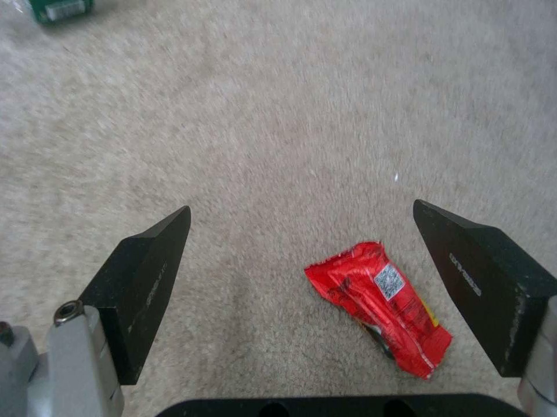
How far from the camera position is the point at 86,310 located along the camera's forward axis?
0.247 feet

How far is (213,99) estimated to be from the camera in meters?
0.250

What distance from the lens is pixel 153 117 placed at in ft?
0.770

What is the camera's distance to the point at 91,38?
27.4cm

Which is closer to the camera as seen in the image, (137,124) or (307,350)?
(307,350)

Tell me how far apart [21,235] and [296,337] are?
184 millimetres

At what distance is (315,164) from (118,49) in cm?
21.0

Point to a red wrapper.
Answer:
(380,299)

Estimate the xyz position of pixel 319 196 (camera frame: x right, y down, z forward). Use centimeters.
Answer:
(3.0, -0.6, 21.3)

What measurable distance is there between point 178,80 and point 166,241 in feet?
0.606

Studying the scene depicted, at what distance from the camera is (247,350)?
6.32 inches

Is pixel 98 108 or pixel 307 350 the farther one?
pixel 98 108

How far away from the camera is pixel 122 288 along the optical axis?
0.265 feet

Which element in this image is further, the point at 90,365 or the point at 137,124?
the point at 137,124

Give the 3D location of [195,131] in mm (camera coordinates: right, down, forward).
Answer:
(-70, -48, 233)

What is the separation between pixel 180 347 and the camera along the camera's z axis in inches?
6.21

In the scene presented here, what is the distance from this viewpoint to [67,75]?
0.249 m

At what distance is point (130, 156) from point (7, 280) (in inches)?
3.67
